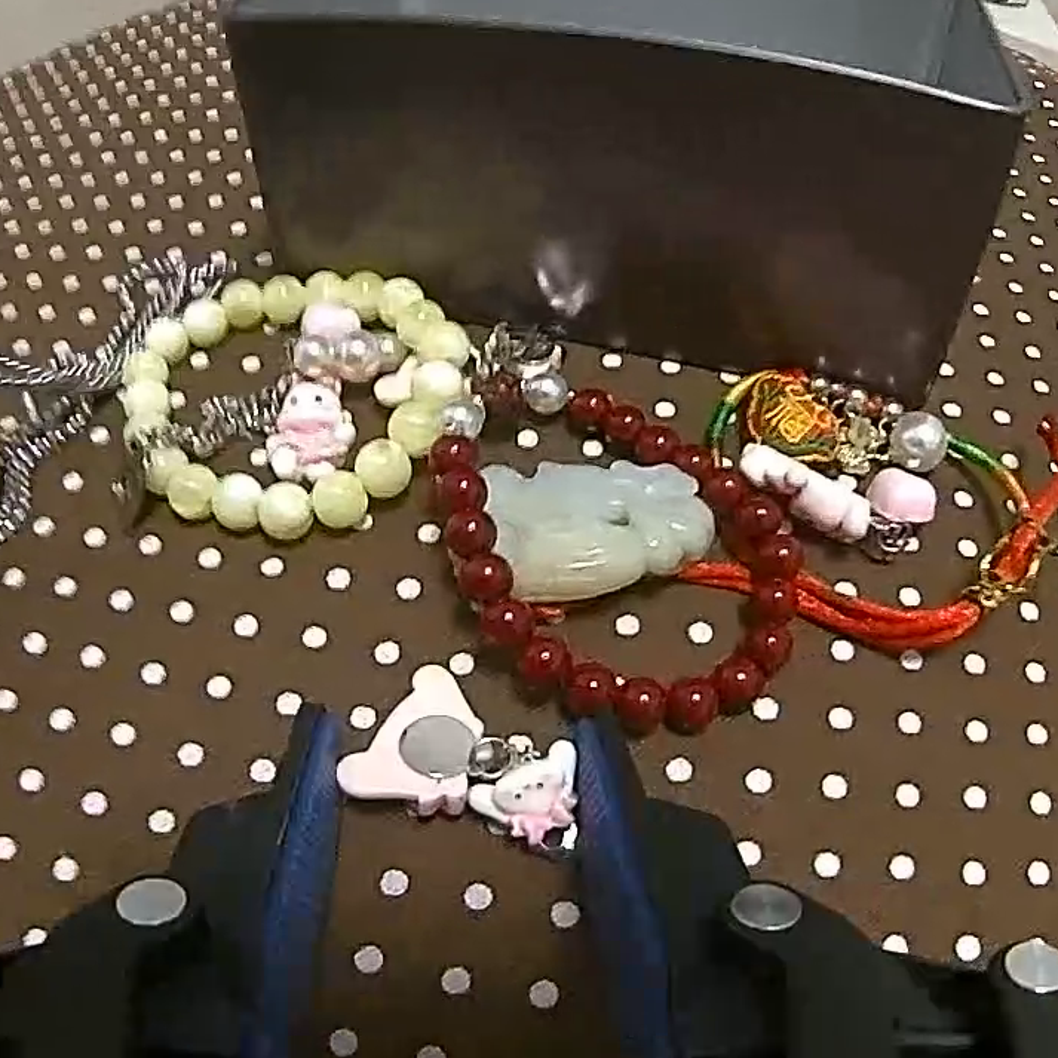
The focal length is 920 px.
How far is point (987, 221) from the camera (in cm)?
12.8
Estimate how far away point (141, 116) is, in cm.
25.4
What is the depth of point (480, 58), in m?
0.136
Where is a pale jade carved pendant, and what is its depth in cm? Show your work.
Location: (589, 529)
Edge pixels: (497, 536), (714, 524)
Size in the image = sqrt((714 - 497)^2 + (536 - 524)^2) = 217 px
Actual size: about 3.4 cm
Distance = focal length * actual size / size in the image = 920 * 3.4 / 217 = 14.4 cm
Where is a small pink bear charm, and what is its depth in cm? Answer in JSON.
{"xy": [307, 432], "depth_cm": 16.0}
